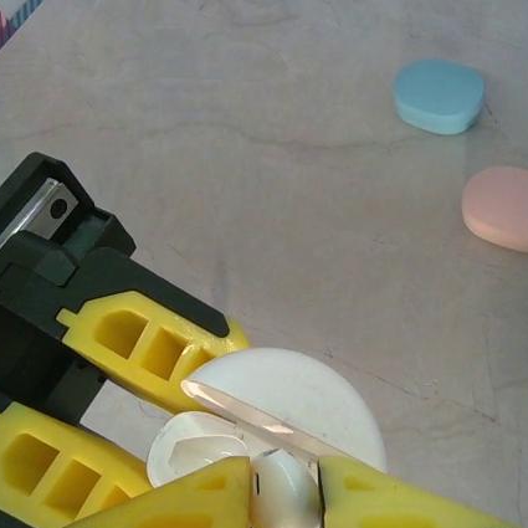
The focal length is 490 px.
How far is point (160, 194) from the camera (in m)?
0.391
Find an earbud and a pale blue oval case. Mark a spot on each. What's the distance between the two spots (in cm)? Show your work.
Earbud: pixel (285, 491), depth ~ 8.3 cm
Pale blue oval case: pixel (439, 93), depth ~ 30.9 cm
Difference across the image ~ 19.3 cm
Depth difference = 30.9 - 8.3 = 22.6 cm
Distance = sqrt(difference across the image**2 + depth difference**2) = sqrt(19.3**2 + 22.6**2) = 29.7 cm
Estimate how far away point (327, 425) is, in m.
0.097
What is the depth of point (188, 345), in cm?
11.8
